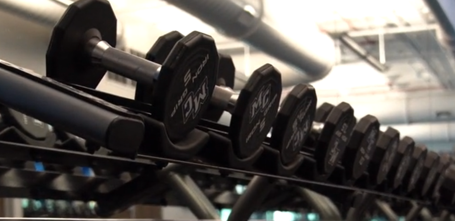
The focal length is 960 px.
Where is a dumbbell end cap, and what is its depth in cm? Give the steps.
Location: (186, 84)
Opposite edges: (169, 138), (201, 33)
Size in the image = √((201 - 169)² + (138 - 33)²) = 110 px
Physical size ≈ 12.9 cm
Depth = focal length × physical size / size in the image = 960 × 12.9 / 110 = 112.6 cm
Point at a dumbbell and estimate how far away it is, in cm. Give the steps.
Location: (240, 104)
Opposite edges: (162, 35), (270, 126)
Size in the image = √((270 - 162)² + (126 - 35)²) = 141 px
Physical size ≈ 19.3 cm
Depth = focal length × physical size / size in the image = 960 × 19.3 / 141 = 131.4 cm
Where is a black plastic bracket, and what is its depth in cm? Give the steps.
Location: (167, 145)
Opposite edges: (145, 136), (204, 145)
Size in the image = √((204 - 145)² + (145 - 136)²) = 60 px
Physical size ≈ 7.0 cm
Depth = focal length × physical size / size in the image = 960 × 7.0 / 60 = 112.0 cm
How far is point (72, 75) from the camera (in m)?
1.15
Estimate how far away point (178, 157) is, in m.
1.15
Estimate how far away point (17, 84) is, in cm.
101.5
